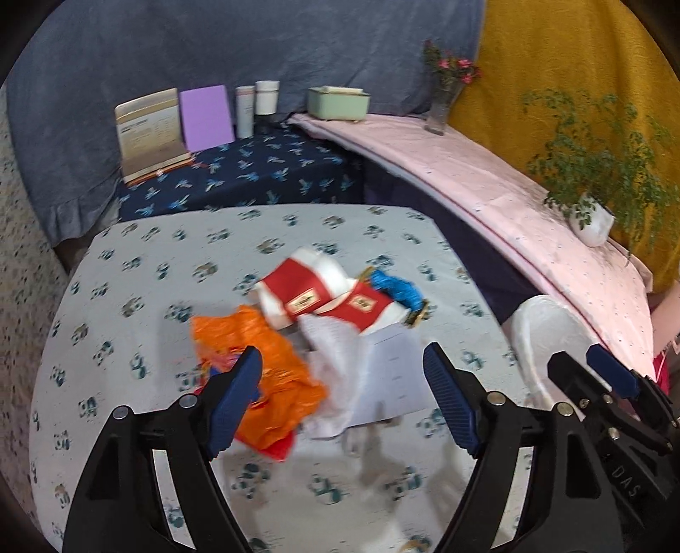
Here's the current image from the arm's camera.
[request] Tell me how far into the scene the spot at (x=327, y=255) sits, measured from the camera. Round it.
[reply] 36 centimeters
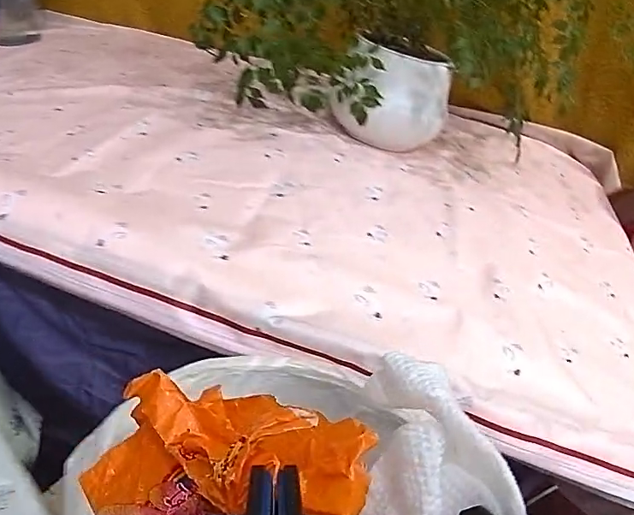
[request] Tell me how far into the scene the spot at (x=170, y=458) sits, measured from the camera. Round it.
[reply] 14 centimeters
